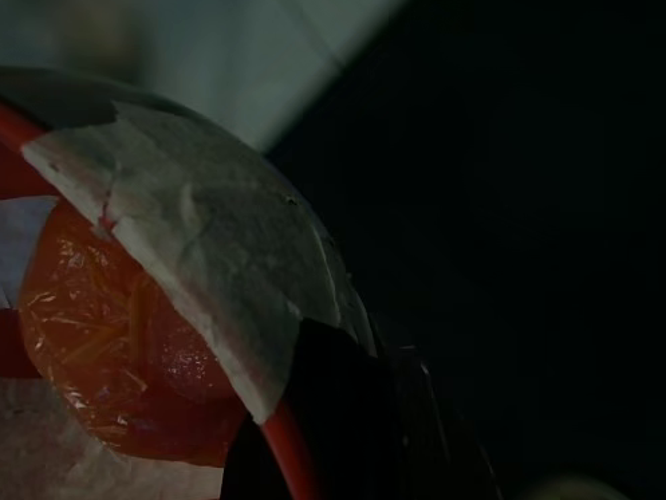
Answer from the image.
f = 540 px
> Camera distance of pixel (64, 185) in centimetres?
5.8 centimeters.
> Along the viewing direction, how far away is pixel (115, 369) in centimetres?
12.2 centimeters.
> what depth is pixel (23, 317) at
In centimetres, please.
12.5 centimeters.
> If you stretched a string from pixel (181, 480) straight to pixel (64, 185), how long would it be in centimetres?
12.0 centimeters.
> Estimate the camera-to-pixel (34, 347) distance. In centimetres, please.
12.3 centimeters.
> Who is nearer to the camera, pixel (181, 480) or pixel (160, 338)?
Pixel (160, 338).
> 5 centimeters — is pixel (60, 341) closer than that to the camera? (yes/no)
No.
